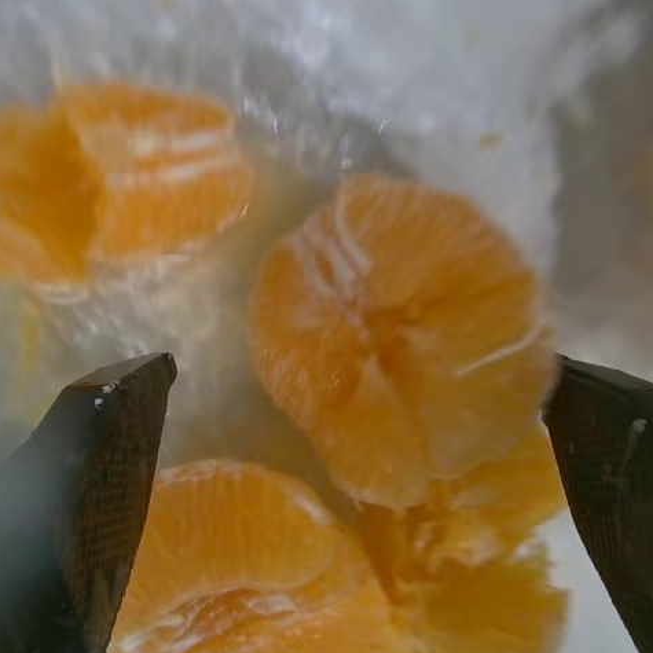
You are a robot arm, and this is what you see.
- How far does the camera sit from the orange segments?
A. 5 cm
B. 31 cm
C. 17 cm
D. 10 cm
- D
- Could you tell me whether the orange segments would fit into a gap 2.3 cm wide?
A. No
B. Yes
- A
